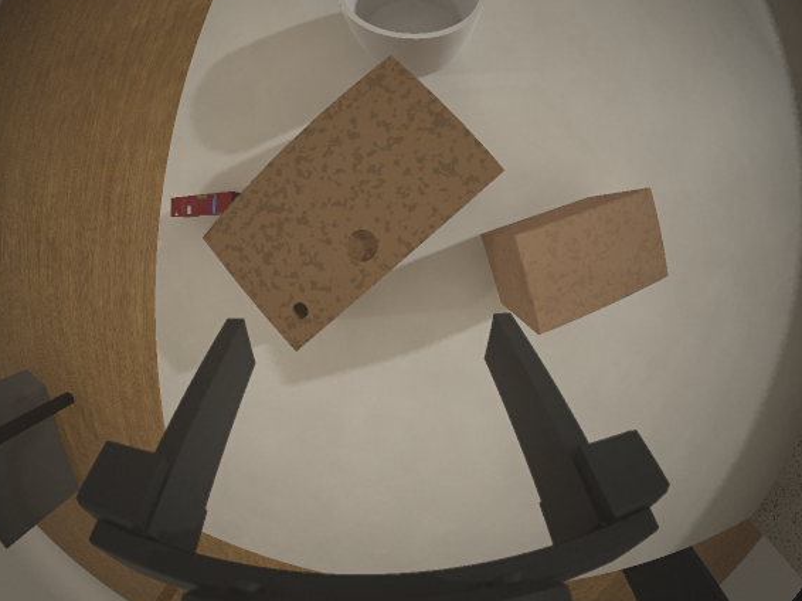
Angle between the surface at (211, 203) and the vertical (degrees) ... 90
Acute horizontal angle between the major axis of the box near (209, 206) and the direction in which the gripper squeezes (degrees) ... 1
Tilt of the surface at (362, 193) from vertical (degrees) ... 90
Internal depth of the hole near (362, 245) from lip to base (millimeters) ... 3
